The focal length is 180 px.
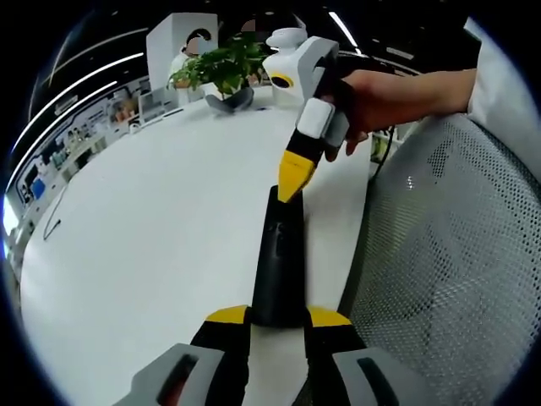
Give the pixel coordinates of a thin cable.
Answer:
[46, 236]

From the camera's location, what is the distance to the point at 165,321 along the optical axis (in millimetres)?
110

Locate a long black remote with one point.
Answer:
[279, 254]

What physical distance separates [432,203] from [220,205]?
0.732 feet

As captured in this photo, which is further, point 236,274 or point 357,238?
point 357,238

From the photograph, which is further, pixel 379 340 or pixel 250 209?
pixel 250 209

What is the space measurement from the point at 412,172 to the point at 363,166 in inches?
4.93

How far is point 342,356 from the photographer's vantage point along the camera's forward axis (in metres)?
0.051

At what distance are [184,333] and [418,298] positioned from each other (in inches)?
7.01

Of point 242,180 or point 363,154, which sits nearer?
point 242,180

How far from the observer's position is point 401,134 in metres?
0.852

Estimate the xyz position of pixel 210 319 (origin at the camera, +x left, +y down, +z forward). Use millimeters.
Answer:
(39, 57, 84)

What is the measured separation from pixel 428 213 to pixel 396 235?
40 mm

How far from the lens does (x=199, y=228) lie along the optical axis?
181mm

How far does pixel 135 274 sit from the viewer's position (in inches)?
5.43

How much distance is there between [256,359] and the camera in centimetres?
9.6

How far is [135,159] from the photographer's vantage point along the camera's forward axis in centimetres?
34.0

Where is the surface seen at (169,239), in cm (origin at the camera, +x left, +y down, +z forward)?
(12.2, 2.4, 17.1)

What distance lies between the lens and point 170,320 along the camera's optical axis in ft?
0.366

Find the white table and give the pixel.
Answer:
(152, 229)

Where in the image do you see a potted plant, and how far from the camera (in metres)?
(221, 69), 0.437 metres
